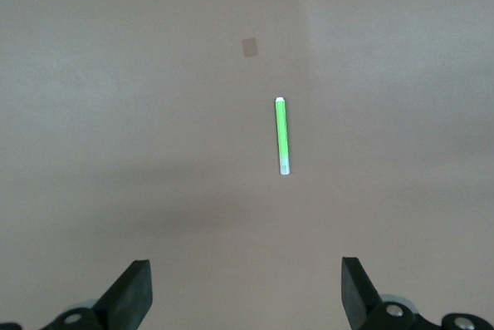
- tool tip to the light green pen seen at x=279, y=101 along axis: 39.1 cm.
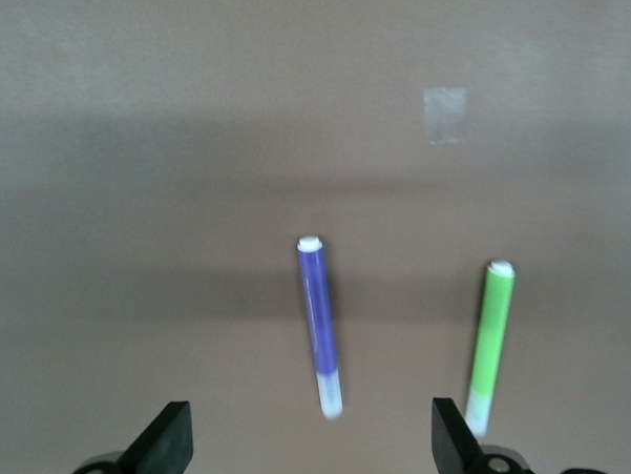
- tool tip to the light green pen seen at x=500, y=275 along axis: 9.6 cm.
